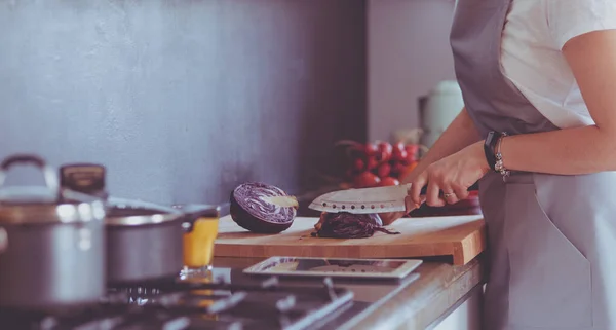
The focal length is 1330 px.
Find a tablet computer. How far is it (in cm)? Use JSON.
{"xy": [334, 267], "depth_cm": 200.7}
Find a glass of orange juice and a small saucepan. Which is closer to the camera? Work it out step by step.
Glass of orange juice: at (199, 239), depth ≈ 193.8 cm
Small saucepan: at (139, 229), depth ≈ 168.2 cm
Compare the depths: 168.2 < 193.8
Answer: small saucepan
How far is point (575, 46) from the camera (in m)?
2.036
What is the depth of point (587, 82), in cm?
203.3
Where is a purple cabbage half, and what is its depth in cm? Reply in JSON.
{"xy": [349, 225], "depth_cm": 224.4}
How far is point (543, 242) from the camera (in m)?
2.192
